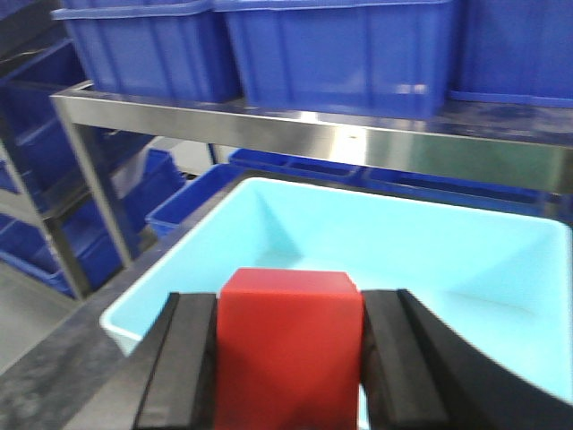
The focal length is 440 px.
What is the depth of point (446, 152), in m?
0.557
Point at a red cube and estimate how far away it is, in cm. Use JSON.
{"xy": [289, 324], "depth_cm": 10.0}
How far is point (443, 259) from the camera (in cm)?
44.6
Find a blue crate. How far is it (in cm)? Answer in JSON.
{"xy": [353, 57], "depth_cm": 60.6}
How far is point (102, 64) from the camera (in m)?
0.827
